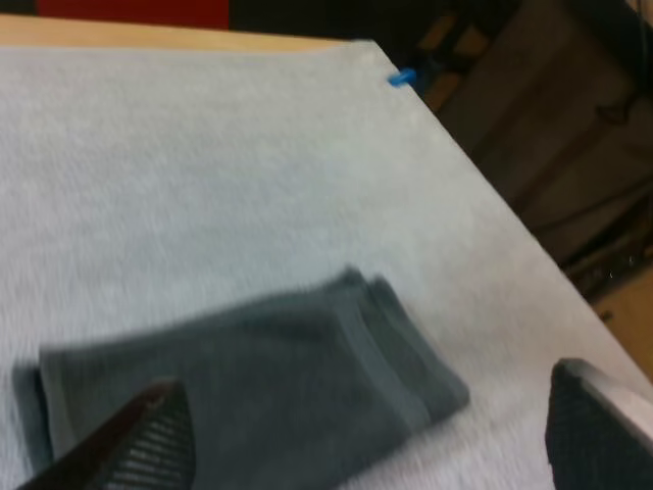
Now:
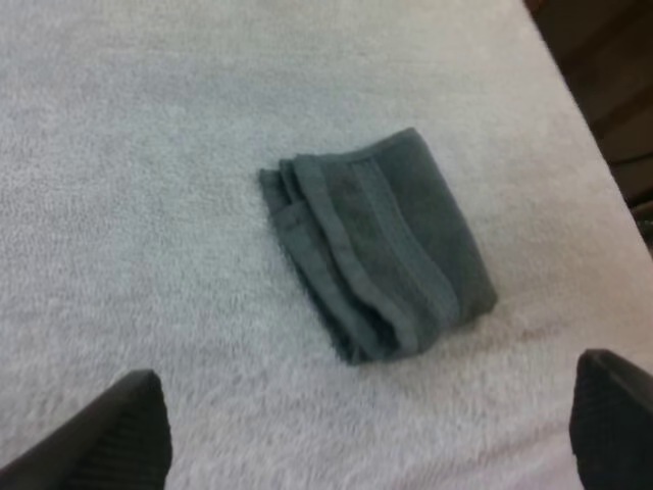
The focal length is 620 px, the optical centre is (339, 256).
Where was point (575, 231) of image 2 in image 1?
[521, 311]
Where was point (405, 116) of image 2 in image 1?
[338, 242]
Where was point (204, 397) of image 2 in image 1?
out of view
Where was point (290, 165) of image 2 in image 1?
[233, 316]
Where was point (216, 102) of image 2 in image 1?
[154, 271]
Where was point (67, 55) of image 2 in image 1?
out of view
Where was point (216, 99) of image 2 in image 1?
[154, 269]
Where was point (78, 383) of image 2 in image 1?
out of view
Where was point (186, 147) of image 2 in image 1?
[130, 322]
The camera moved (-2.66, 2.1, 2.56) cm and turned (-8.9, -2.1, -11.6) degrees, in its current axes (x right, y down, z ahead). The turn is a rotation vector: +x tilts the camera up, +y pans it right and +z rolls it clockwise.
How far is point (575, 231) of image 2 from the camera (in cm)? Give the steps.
Same point in image 1: (521, 311)
Lens distortion: small
Without the rotation = (521, 311) rotated by (8.9, 2.1, 11.6) degrees = (539, 253)
Disparity in x = 539 - 575 = -36 px
Pixels from centre = 539 - 339 = 200 px
Depth = (focal length * move right - pixels from centre * move ahead) / disparity = (620 * (-2.66) - 200 * 2.56) / (-36) = (-1649.2 - 512) / (-36) = -2161.2 / (-36) = 60.0 cm
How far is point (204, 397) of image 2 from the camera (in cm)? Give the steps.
Same point in image 1: out of view, so can't triangulate
Depth ≈ 33.0 cm
